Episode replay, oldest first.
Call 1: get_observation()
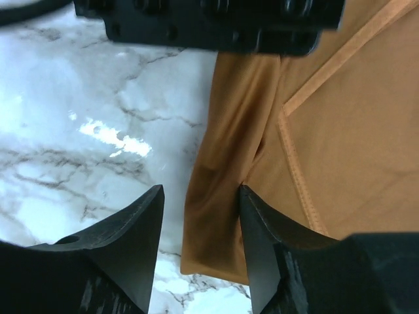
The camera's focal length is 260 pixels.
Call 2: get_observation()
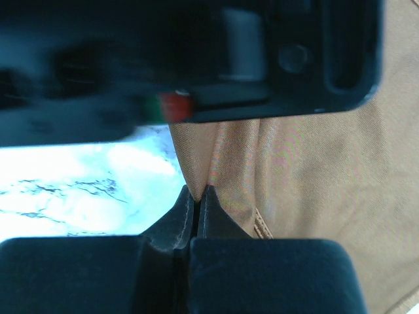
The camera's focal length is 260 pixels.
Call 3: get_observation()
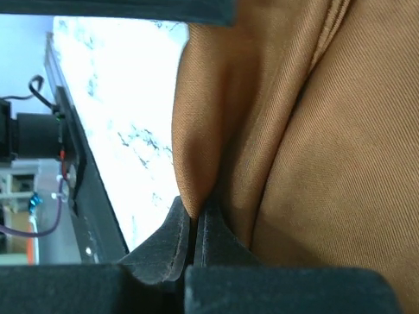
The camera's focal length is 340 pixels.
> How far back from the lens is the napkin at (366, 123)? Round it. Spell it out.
Ten centimetres
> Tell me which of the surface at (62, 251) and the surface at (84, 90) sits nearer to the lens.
The surface at (84, 90)
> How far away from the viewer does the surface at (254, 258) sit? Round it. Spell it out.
Eight centimetres
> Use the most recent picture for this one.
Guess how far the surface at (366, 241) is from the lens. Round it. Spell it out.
Ten centimetres
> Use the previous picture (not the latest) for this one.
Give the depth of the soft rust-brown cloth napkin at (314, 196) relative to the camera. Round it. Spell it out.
Sixteen centimetres
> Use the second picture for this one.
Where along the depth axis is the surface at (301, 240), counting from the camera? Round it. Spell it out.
Three centimetres
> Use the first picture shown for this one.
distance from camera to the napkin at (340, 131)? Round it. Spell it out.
Eighteen centimetres
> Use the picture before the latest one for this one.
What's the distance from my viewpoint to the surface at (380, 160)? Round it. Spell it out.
Sixteen centimetres
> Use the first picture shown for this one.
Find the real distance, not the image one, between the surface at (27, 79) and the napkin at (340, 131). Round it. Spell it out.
Twenty-one centimetres
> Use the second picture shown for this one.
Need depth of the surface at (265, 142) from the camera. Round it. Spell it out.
Fifteen centimetres
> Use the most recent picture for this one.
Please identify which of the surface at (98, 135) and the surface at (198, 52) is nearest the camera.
The surface at (198, 52)
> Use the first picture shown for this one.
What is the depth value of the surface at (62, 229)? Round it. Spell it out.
Eighteen centimetres
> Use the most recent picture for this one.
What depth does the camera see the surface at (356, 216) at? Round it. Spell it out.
Ten centimetres
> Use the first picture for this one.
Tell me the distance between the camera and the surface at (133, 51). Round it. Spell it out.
Sixteen centimetres
